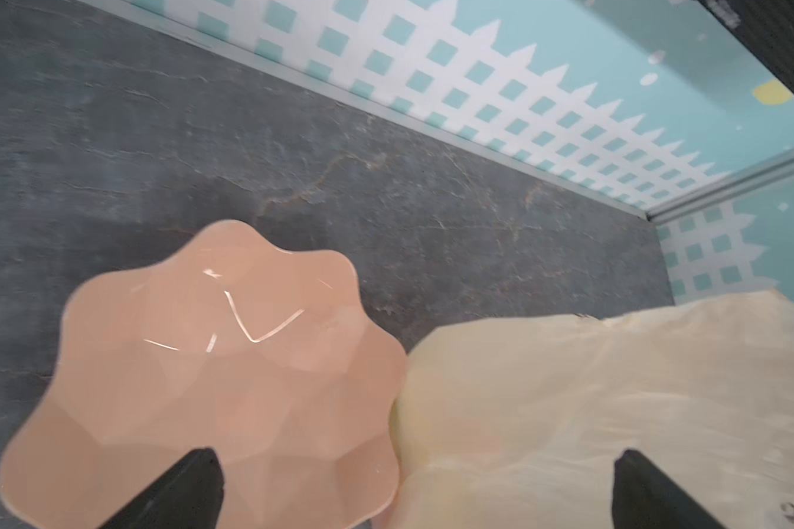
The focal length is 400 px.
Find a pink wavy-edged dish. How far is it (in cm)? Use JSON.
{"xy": [218, 360], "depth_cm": 32.7}
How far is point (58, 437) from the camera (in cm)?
23.8
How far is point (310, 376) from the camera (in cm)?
35.5
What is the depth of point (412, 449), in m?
0.312
